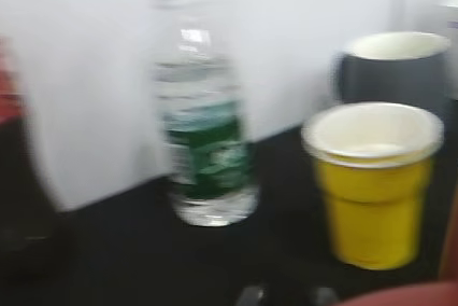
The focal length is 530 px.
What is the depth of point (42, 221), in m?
0.34
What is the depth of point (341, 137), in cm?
33.3
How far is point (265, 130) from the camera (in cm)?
51.5
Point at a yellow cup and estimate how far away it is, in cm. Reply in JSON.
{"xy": [367, 169], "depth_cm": 28.3}
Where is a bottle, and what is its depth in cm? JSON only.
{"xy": [195, 78], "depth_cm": 34.2}
